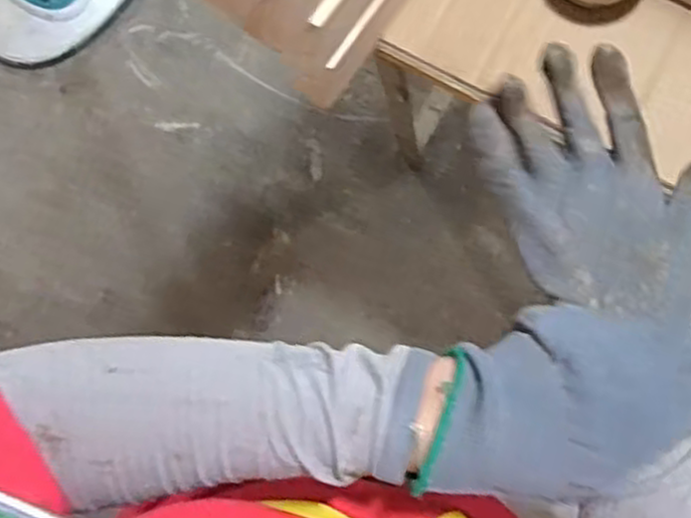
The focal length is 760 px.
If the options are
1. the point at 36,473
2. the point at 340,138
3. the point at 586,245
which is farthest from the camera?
the point at 340,138

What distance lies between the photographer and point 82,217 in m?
1.452

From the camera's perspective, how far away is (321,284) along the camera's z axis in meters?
1.395

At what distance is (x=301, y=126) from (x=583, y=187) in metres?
1.055

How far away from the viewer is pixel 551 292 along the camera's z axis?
379 millimetres

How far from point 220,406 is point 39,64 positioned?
134.4 cm

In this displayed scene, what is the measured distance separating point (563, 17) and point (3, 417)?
0.446 m

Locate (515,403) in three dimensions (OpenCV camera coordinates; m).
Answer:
(0.070, 0.059, 0.314)

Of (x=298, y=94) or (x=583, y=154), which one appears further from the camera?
(x=298, y=94)

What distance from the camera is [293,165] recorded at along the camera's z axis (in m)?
1.407

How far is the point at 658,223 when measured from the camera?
0.366 meters

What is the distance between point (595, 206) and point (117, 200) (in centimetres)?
120.1

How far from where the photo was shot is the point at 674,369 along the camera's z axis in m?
0.308

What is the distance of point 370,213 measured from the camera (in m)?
1.370

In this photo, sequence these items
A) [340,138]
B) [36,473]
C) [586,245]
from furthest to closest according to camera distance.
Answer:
[340,138] > [586,245] > [36,473]

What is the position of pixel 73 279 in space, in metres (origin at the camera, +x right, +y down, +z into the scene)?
(-0.469, 0.029, 1.436)

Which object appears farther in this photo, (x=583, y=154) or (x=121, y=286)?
(x=121, y=286)

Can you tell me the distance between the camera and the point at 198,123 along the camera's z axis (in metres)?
1.454

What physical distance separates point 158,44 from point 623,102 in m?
1.247

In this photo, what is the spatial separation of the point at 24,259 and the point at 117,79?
0.364 metres

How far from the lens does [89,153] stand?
4.817 feet

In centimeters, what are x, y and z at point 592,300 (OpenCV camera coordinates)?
(12.4, 2.1, 37.1)

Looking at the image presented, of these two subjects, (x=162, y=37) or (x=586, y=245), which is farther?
(x=162, y=37)
